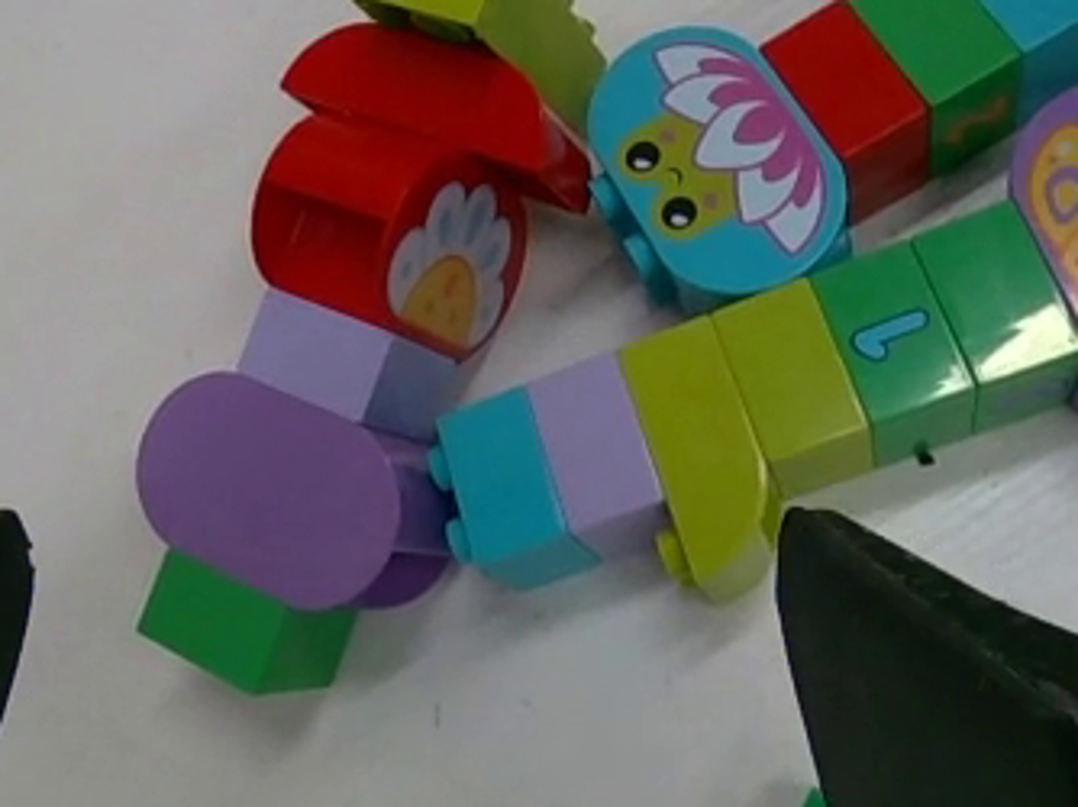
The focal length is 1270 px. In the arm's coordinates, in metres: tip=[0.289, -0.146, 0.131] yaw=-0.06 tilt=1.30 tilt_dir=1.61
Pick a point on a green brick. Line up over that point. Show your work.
Green brick: at (918, 8)
Spot straight below the gripper: (615, 689)
Gap right in the image ~ 0.076 m
Gap up in the image ~ 0.121 m
Image right, in the arm's axes = (cos(yaw), sin(yaw)) = (cos(-0.06), sin(-0.06)) = (0.998, -0.060)
Image up, in the arm's axes = (-sin(yaw), cos(yaw)) = (0.060, 0.998)
Move = gap right * image right + gap up * image up = 0.076 * (0.998, -0.060) + 0.121 * (0.060, 0.998) = (0.083, 0.116) m
Goal = tip + move = (0.289, -0.146) + (0.083, 0.116) = (0.372, -0.030) m
Distance to move = sqrt(0.083**2 + 0.116**2) = 0.143 m
Lined up to begin with (within 0.02 m)? 0.143 >= 0.02, so no
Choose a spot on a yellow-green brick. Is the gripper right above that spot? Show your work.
Yellow-green brick: at (802, 405)
Spot straight below the gripper: (615, 689)
Gap right in the image ~ 0.045 m
Gap up in the image ~ 0.043 m
Image right, in the arm's axes = (cos(yaw), sin(yaw)) = (cos(-0.06), sin(-0.06)) = (0.998, -0.060)
Image up, in the arm's axes = (-sin(yaw), cos(yaw)) = (0.060, 0.998)
Move = gap right * image right + gap up * image up = 0.045 * (0.998, -0.060) + 0.043 * (0.060, 0.998) = (0.047, 0.040) m
Goal = tip + move = (0.289, -0.146) + (0.047, 0.040) = (0.336, -0.106) m
Distance to move = sqrt(0.047**2 + 0.040**2) = 0.062 m
Lined up (within 0.02 m)? 0.062 >= 0.02, so no
